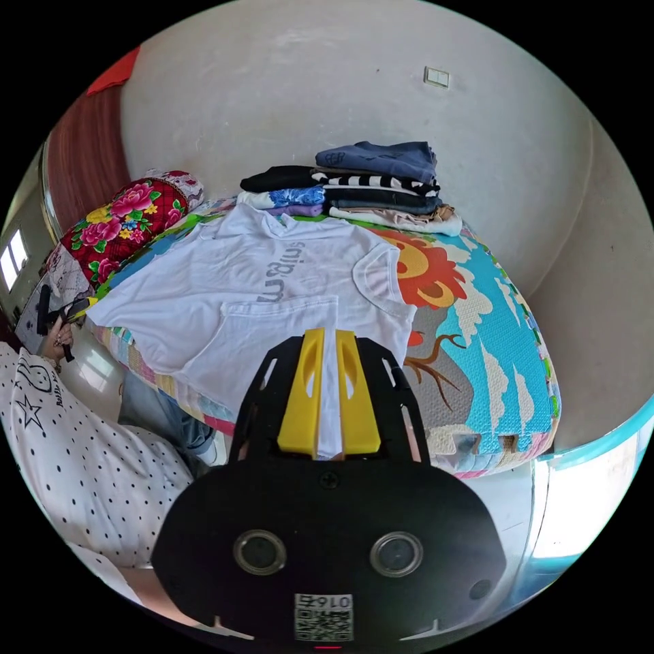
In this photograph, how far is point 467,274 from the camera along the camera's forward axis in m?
0.394

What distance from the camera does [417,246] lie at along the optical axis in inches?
18.76

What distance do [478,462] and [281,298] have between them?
41.0 centimetres

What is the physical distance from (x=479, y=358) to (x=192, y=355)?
0.461 m

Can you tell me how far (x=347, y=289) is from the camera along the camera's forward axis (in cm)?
34.1

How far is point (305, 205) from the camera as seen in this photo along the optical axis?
59.2cm

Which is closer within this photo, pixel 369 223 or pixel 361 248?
pixel 361 248

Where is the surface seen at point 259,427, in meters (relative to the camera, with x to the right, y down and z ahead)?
(-0.025, 0.035, 0.063)

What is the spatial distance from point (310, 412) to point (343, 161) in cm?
71.5

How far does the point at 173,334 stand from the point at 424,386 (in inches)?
16.67

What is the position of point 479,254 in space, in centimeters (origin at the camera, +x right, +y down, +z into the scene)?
(48.6, -25.2, 47.6)

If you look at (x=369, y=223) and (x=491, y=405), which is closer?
(x=491, y=405)

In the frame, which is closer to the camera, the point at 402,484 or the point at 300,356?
the point at 402,484

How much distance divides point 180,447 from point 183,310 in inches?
16.33

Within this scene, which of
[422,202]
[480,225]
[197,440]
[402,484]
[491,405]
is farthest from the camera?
[480,225]

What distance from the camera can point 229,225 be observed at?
1.605ft

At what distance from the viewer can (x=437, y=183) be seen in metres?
0.461

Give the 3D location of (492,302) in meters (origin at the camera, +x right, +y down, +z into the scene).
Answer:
(0.365, -0.066, 0.332)

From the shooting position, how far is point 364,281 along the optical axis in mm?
360

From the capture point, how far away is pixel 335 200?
0.589 m

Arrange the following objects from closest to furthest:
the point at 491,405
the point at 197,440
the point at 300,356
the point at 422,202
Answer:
the point at 300,356 → the point at 491,405 → the point at 422,202 → the point at 197,440

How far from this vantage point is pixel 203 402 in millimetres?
259

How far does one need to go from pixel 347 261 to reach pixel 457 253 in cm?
35.6
